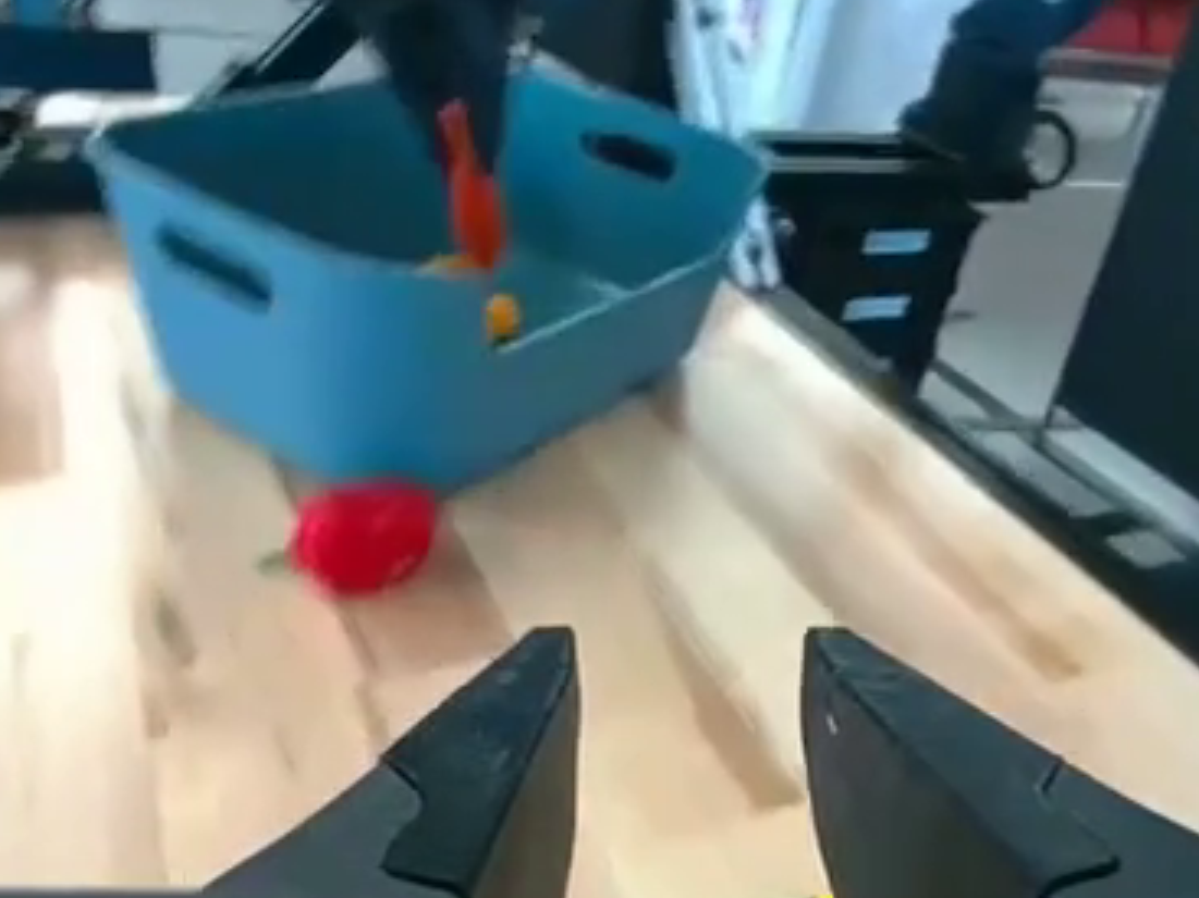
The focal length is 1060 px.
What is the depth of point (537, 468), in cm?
33.4
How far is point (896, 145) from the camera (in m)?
0.657
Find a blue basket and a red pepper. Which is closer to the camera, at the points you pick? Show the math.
Blue basket: pixel (276, 191), depth ≈ 36.8 cm
Red pepper: pixel (370, 524), depth ≈ 26.9 cm
Depths: 26.9 < 36.8
Closer: red pepper
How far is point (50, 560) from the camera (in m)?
0.268
